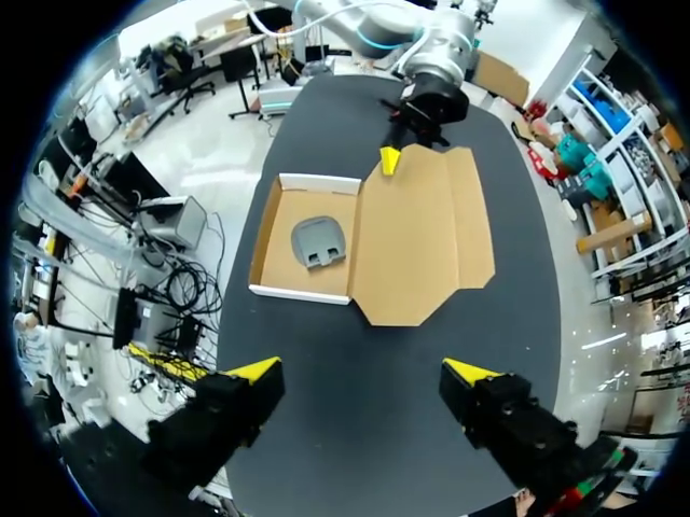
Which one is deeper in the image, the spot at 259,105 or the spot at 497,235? spot at 259,105
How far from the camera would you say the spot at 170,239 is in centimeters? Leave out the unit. 82.3
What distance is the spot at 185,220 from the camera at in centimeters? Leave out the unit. 84.0
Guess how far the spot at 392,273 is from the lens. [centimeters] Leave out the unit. 27.2
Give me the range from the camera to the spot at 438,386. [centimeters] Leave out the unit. 31.7
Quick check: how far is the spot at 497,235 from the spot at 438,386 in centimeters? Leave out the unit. 32.2
